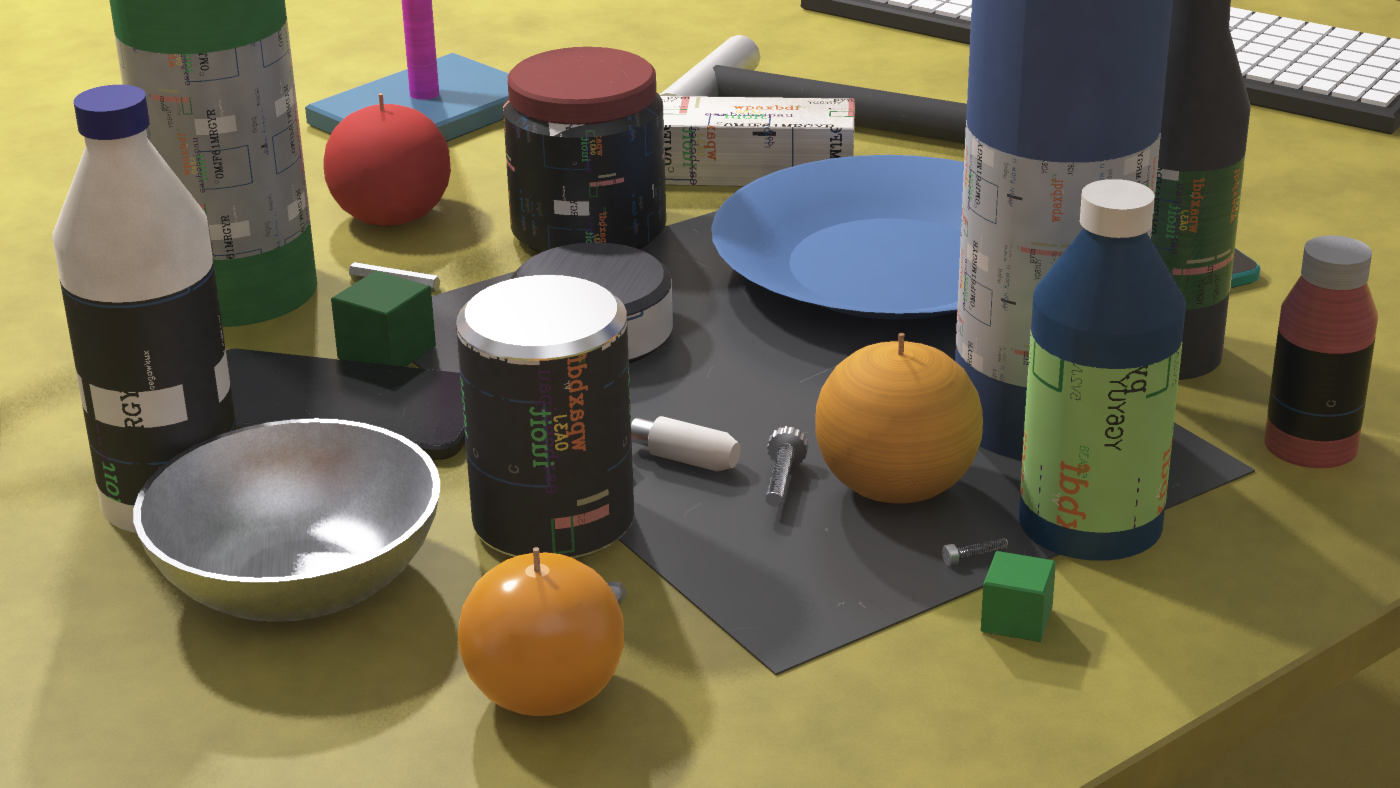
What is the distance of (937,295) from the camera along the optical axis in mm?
1198

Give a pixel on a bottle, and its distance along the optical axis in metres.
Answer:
(1323, 357), 1.020 metres

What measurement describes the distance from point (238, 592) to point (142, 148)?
0.197 metres

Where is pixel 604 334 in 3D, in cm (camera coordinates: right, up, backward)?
(-4.1, 2.5, -94.6)

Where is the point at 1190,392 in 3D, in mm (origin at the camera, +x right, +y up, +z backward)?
(246, 1, -1113)

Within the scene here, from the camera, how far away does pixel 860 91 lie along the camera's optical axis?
1398 mm

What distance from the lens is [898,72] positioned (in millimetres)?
1492

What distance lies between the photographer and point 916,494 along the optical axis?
3.289 feet

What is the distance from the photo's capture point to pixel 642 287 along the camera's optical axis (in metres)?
1.144

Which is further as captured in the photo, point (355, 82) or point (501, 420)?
point (355, 82)

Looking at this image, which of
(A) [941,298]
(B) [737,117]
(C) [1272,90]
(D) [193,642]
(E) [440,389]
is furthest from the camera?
(C) [1272,90]

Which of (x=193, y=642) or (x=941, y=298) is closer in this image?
(x=193, y=642)

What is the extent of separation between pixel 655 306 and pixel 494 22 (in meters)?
0.516

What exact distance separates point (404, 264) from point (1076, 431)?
45.3cm

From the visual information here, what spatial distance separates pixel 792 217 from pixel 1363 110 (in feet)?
1.273

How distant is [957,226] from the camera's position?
1270mm

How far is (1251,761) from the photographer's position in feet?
6.573

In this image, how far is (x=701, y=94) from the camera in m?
1.412

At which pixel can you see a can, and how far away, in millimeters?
(547, 415), 947 millimeters
